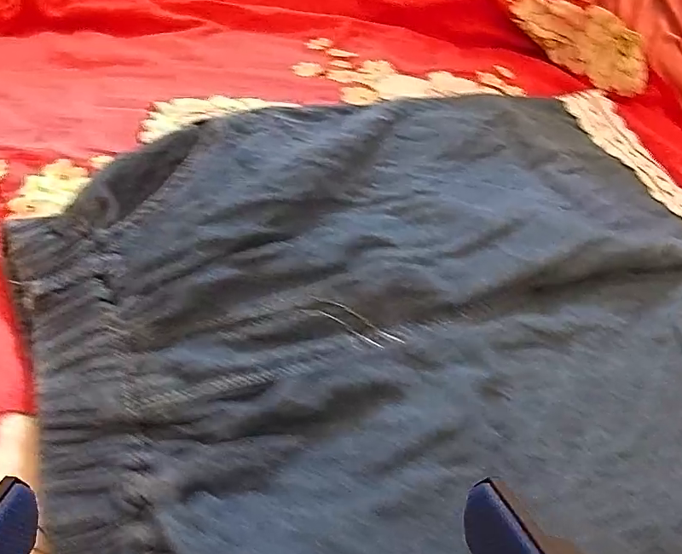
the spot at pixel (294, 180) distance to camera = 0.240m
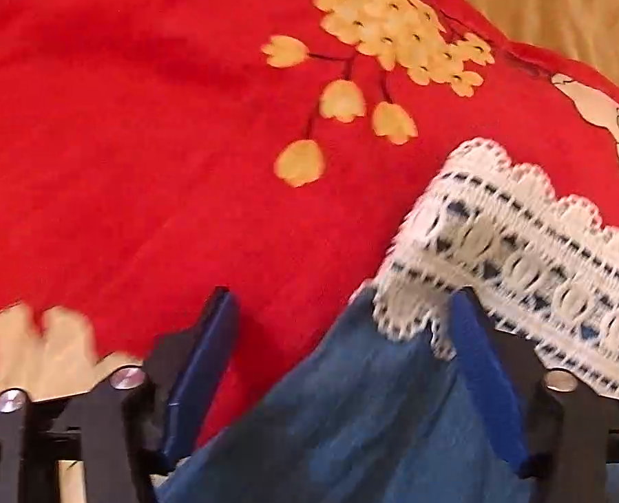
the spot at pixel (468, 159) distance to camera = 0.116m
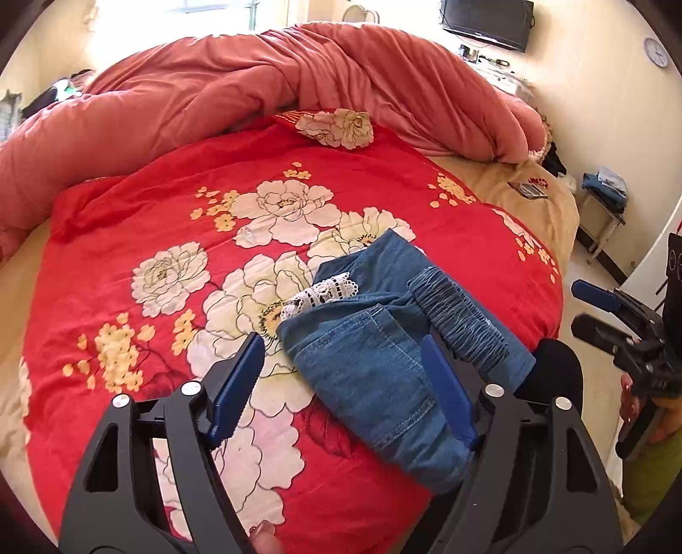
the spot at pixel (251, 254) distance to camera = 0.303m
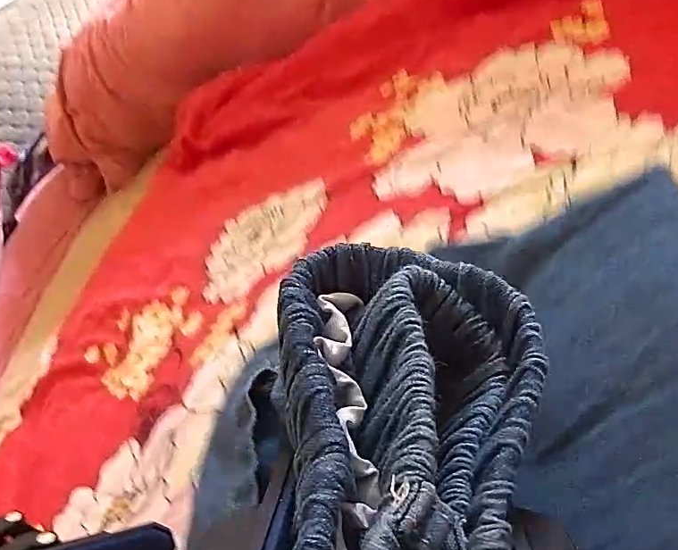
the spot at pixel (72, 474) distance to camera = 0.324m
